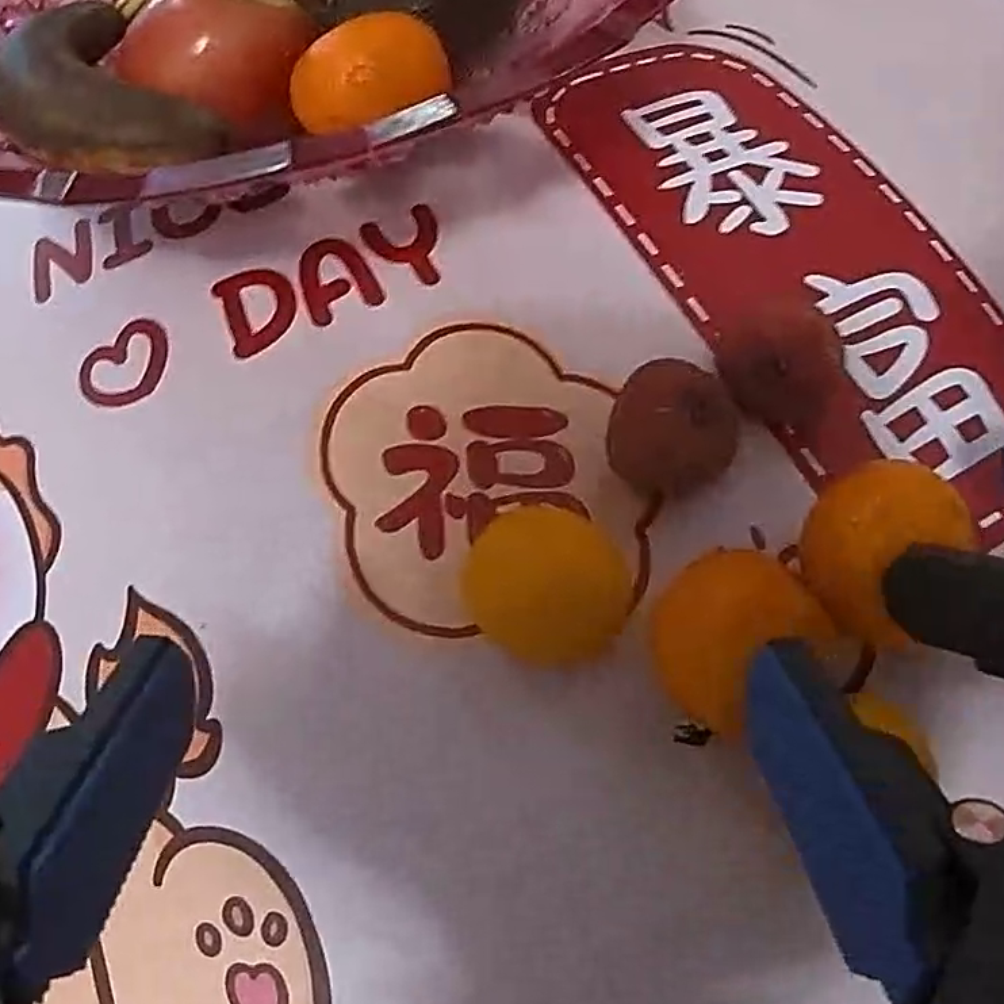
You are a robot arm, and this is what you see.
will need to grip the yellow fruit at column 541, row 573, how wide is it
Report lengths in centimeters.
3.4

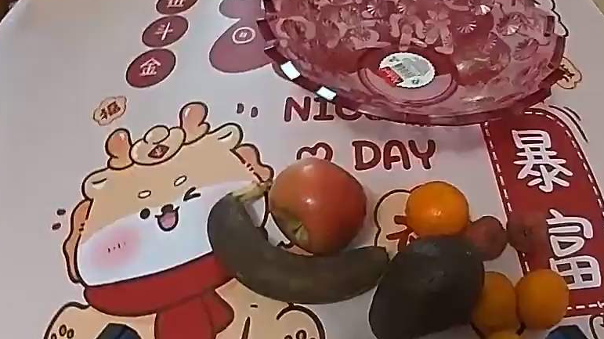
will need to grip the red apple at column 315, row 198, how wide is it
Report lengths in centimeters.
6.4

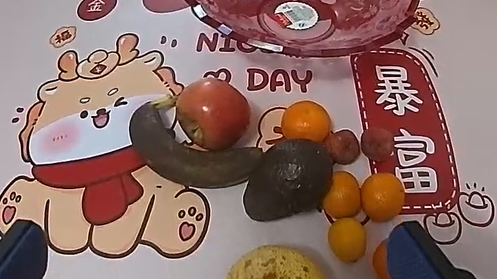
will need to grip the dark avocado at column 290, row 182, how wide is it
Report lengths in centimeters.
5.8

